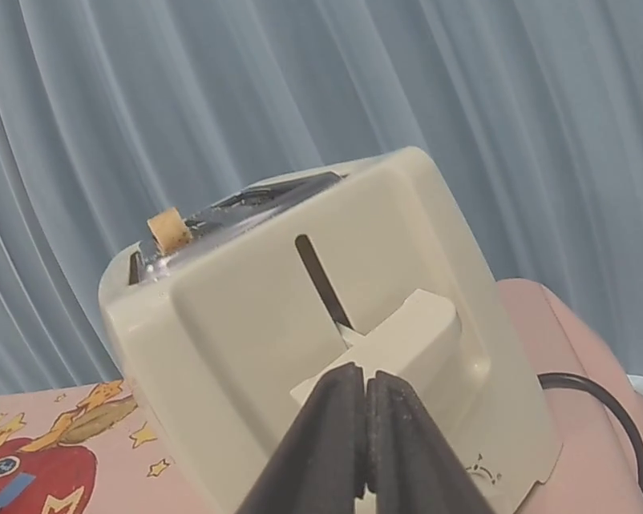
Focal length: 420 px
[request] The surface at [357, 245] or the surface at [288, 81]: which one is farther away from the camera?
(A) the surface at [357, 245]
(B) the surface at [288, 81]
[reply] (B) the surface at [288, 81]
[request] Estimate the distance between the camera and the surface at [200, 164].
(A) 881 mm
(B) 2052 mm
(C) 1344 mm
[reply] (A) 881 mm
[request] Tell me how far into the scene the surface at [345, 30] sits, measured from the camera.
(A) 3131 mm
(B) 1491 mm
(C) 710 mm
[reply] (C) 710 mm
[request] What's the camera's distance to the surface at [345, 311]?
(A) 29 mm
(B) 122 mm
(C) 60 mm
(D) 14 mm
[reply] (B) 122 mm
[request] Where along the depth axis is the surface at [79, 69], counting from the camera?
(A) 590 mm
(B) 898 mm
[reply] (B) 898 mm
